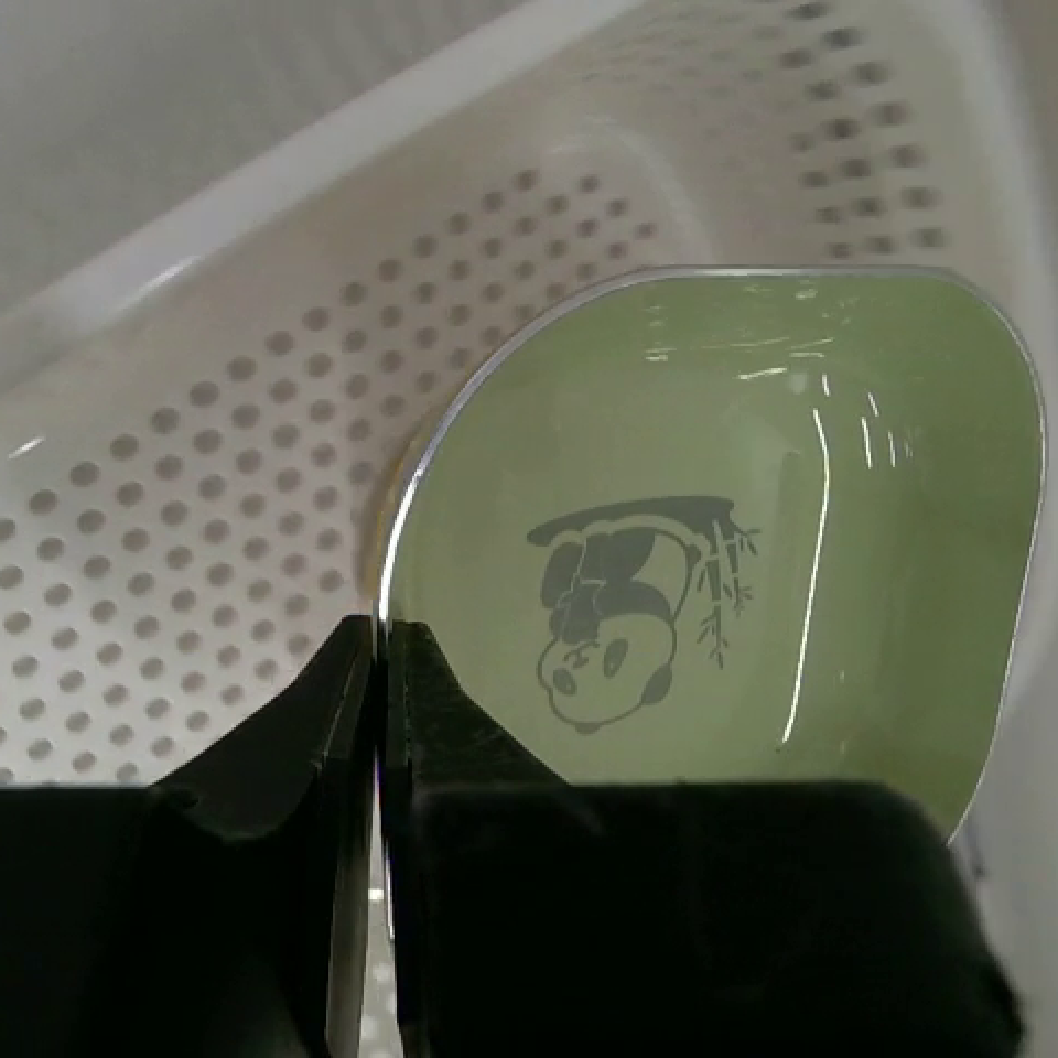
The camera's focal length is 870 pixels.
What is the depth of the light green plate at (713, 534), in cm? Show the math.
Actual size ≈ 12.2 cm
Opposite edges: (411, 484), (1028, 561)
Apparent size = √((1028 - 411)² + (561 - 484)²) = 622 px
Depth = focal length · actual size / apparent size = 870 · 12.2 / 622 = 17.1 cm
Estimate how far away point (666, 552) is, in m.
0.17
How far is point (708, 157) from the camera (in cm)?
24.6
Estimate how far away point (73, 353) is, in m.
0.13
